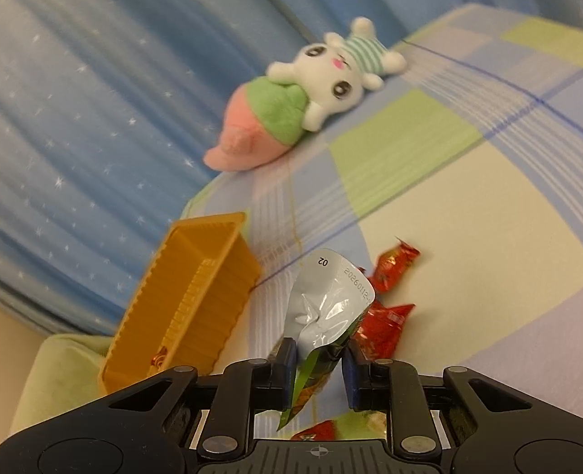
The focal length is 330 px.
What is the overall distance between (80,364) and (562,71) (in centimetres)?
150.0

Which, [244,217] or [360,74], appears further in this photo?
[360,74]

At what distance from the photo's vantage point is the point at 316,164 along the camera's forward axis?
451 mm

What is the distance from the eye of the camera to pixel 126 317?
1.444 ft

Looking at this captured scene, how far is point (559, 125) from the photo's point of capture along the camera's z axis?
0.207 meters

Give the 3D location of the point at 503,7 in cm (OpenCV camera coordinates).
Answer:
(48.3, -56.8, 55.0)

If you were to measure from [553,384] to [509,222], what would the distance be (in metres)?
0.118

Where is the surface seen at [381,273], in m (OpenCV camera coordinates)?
(0.065, 0.026, 0.240)

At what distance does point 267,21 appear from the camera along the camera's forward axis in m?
0.558

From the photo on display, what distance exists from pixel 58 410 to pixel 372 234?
4.095 feet

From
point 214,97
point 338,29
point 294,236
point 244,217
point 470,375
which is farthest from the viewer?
point 214,97

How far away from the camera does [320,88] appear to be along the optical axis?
0.461 meters

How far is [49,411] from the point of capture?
2.819 ft

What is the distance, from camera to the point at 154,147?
0.762 metres

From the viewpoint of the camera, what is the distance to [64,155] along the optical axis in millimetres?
756

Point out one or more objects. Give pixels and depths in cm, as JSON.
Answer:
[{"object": "silver snack pouch", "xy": [327, 303], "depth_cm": 11.9}]

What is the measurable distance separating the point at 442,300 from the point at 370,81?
0.377 m

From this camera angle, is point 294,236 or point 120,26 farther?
point 120,26
